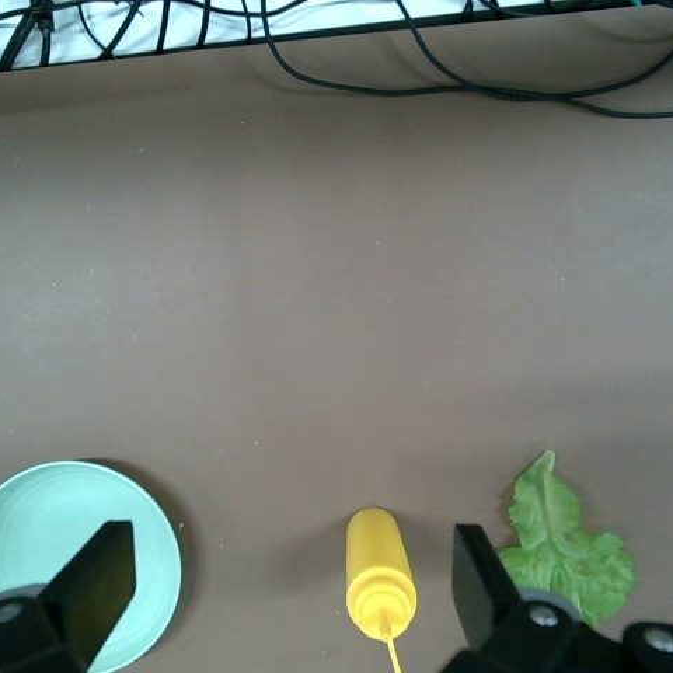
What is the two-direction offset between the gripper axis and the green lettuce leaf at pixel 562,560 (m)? right: 0.220 m, down: 0.176 m
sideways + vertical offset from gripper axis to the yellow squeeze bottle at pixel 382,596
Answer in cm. right: 4.4 cm, down: 12.9 cm
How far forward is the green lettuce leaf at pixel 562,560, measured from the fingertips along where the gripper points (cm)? 30.1 cm
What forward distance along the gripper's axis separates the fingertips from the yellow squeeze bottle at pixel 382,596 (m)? 0.174 m
